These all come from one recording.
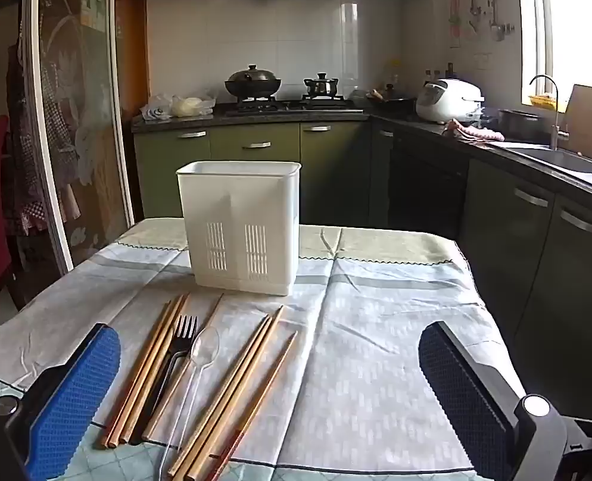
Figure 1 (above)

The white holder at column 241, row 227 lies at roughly 42.7 cm from the camera.
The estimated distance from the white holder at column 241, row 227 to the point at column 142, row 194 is 162.3 cm.
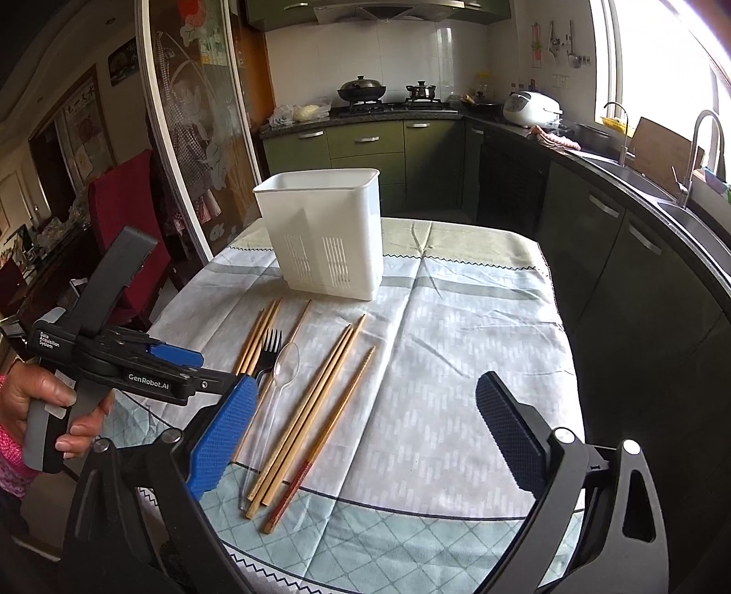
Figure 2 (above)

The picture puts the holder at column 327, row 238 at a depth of 31.2 cm.
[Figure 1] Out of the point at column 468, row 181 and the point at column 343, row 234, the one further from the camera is the point at column 468, row 181.
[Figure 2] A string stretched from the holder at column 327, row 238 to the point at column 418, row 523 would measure 30.0 cm.
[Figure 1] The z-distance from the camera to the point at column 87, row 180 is 116.1 cm.
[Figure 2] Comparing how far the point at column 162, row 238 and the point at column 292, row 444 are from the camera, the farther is the point at column 162, row 238.
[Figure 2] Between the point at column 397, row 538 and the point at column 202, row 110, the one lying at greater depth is the point at column 202, row 110.
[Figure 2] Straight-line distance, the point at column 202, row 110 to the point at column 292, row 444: 122.9 cm.
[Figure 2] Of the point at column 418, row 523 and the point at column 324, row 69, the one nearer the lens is the point at column 418, row 523.
